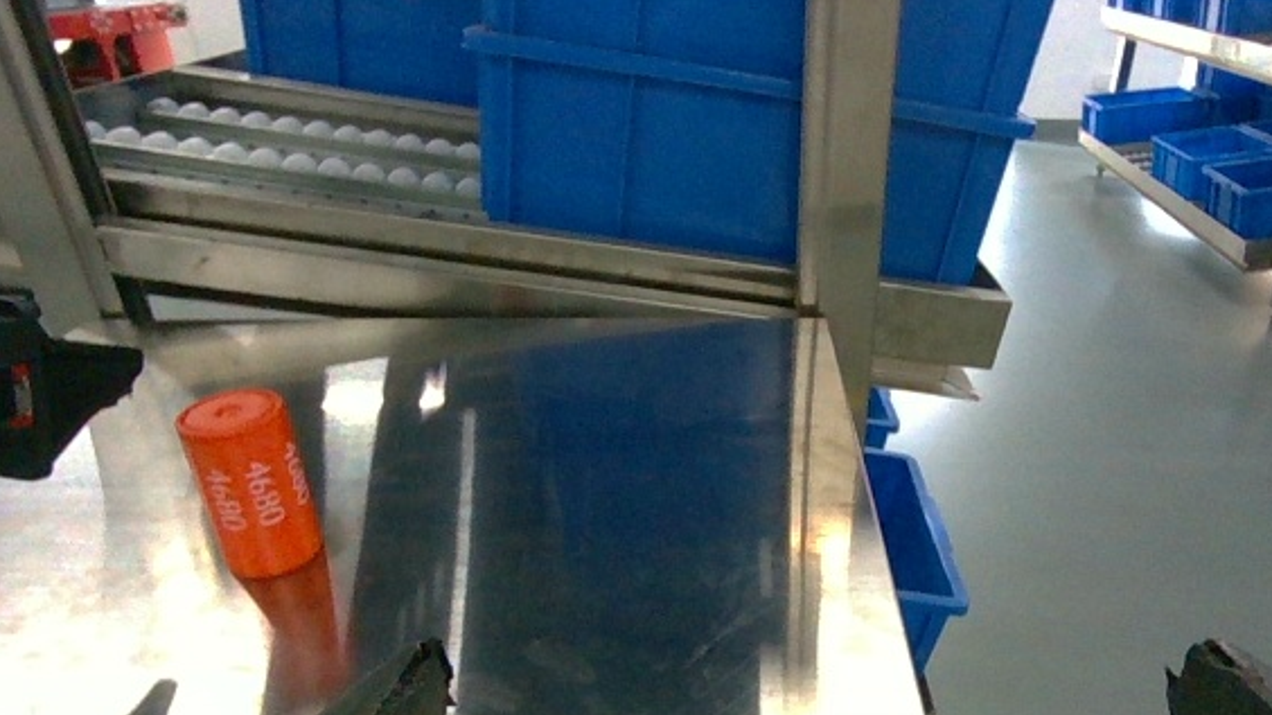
Can you estimate how long the capacitor is (cm)? A rough figure will do. Reply in plain English.
Answer:
My estimate is 10 centimetres.
I'd like to know which is nearer the camera: the steel post or the small blue bin. Reply in plain English.
Answer:
Looks like the steel post.
Of the roller conveyor and the capacitor, which sits deeper in the scene? Reply in plain English.
Answer:
That's the roller conveyor.
